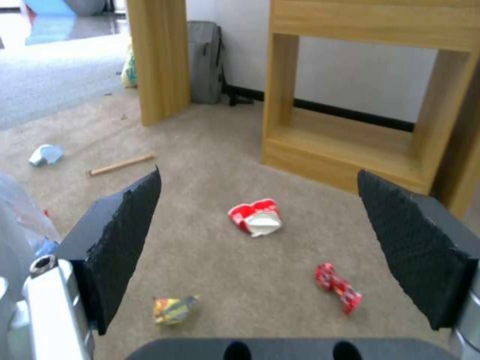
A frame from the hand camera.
width of the red-white carton at column 255, row 218 (cm) = 13.0
nearest pick (the small yellowish scrap at column 173, row 307, the red-white carton at column 255, row 218) = small yellowish scrap
camera-to-small red wrapper at column 338, row 287 distance (cm) = 55.1
